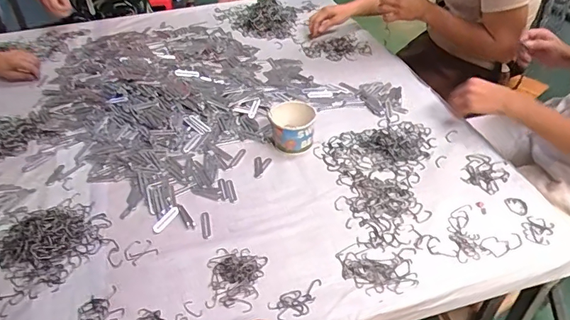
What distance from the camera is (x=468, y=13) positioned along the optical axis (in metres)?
1.126

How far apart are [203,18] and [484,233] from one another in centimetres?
102.6

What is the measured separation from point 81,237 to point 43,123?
1.298 ft

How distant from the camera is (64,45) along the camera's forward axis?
4.159 ft

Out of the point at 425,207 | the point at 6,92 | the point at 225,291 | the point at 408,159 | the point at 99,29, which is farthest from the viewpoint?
the point at 99,29

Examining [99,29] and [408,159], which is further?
[99,29]

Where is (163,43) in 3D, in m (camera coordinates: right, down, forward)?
(-0.335, -0.322, 1.235)

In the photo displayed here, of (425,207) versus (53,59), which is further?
(53,59)

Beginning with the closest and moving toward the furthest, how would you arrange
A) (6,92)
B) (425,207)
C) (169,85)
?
(425,207)
(169,85)
(6,92)

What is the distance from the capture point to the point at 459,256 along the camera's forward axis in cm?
70.5

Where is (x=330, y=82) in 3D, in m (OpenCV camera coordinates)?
(0.110, -0.190, 1.097)

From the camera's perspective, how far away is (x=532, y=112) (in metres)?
0.839

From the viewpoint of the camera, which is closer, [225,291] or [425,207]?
[225,291]

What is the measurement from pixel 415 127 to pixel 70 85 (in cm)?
82.7

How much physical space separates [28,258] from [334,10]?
0.971m

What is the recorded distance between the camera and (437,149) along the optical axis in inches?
35.93

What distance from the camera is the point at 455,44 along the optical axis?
122.0 cm

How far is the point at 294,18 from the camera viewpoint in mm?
1428

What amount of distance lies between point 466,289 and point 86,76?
3.165 ft

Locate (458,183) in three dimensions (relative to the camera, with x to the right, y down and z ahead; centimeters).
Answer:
(32.3, 4.3, 83.5)

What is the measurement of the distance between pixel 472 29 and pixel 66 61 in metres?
1.069

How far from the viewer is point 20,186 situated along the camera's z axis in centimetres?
86.1

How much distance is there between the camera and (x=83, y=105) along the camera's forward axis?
102.6cm
